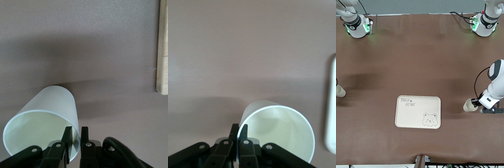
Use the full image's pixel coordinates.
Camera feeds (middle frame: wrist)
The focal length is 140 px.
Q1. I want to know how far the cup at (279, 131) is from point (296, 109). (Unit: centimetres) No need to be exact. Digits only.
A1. 10

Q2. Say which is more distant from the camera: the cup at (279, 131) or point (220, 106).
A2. point (220, 106)

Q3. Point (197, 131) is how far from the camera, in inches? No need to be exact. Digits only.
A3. 10

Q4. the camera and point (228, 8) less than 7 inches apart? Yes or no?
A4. no

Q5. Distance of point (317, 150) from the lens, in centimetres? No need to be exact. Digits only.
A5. 30

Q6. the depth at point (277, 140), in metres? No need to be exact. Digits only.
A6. 0.20

